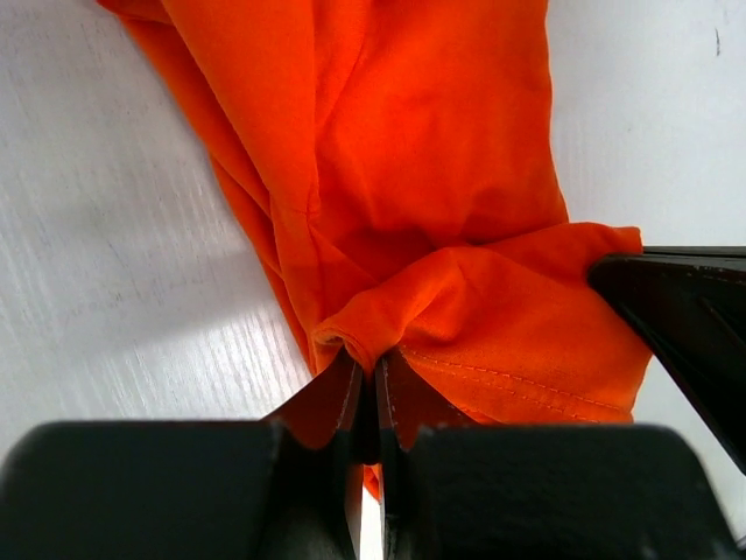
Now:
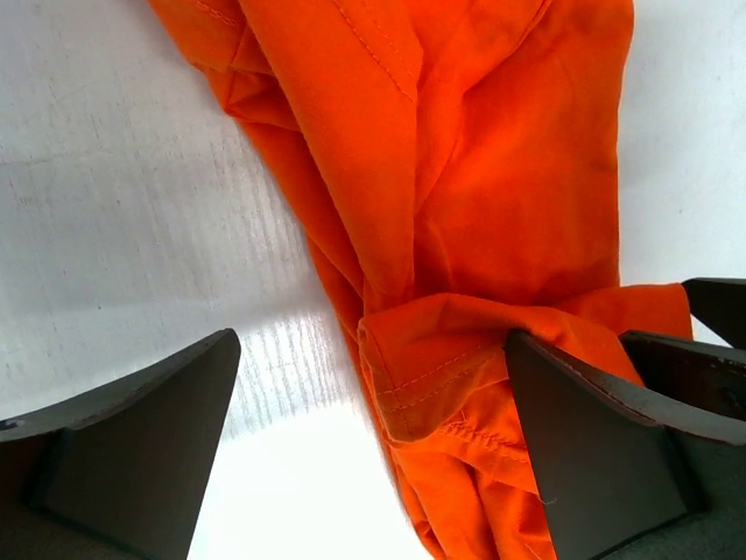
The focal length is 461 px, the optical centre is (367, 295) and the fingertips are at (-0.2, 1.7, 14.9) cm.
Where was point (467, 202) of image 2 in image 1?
[380, 114]
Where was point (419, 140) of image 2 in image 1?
[318, 42]
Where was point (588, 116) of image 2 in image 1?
[511, 21]
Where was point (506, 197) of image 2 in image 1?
[424, 110]
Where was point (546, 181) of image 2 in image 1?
[468, 94]
